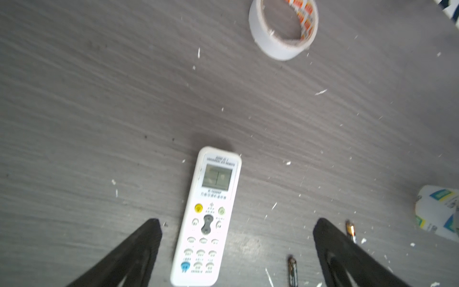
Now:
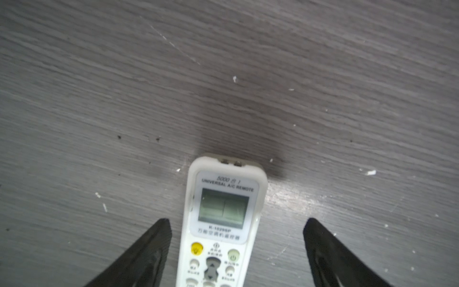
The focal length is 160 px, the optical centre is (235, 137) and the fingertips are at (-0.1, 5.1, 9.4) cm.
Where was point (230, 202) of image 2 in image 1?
[221, 173]
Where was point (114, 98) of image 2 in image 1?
[148, 112]
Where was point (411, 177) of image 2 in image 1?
[305, 166]
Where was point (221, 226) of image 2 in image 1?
[215, 189]
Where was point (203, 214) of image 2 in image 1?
[204, 183]
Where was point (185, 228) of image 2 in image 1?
[192, 193]
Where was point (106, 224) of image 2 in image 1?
[112, 210]
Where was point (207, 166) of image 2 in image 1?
[210, 150]
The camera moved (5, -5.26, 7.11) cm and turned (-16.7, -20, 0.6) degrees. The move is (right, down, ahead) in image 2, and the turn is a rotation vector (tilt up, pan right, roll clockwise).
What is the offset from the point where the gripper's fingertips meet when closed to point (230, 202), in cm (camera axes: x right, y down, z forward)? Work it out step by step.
Match in image 1: (221, 173)
Lens distortion: small
With the camera's turn undone = (221, 173) rotated by (16.7, 20, -0.6) degrees = (278, 126)
Disparity in y = 126 - 202 = -76 px
Pixels from centre = 126 - 137 = -11 px
Depth = (focal length * move down - pixels from centre * move ahead) / disparity = (160 * (-5.26) - (-11) * 7.11) / (-76) = (-841.6 - (-78.21)) / (-76) = -763.39 / (-76) = 10.0 cm
Right of the camera: about -0.3 cm
Down from the camera: about 3.8 cm
Offset = (right, down, depth) - fingertips = (-0.3, 3.8, 10.0) - (-0.1, 5.1, 9.4) = (-0.2, -1.3, 0.6) cm
Would closing now pinch that exact spot? maybe
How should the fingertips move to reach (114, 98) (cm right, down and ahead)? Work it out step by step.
Match in image 1: (148, 112)
Lens distortion: small
With the camera's turn undone = (148, 112) rotated by (16.7, 20, -0.6) degrees = (207, 67)
Disparity in x = 207 - 114 = 93 px
Pixels from centre = 207 - 235 = -28 px
Depth = (focal length * move right - pixels from centre * move ahead) / disparity = (160 * 5 - (-28) * 7.11) / 93 = (800 - (-199.08)) / 93 = 999.08 / 93 = 10.7 cm
Right of the camera: about -8.1 cm
Down from the camera: about -2.4 cm
Offset = (right, down, depth) - fingertips = (-8.1, -2.4, 10.7) - (-0.1, 5.1, 9.4) = (-8.0, -7.5, 1.3) cm
Would closing now pinch that exact spot? no
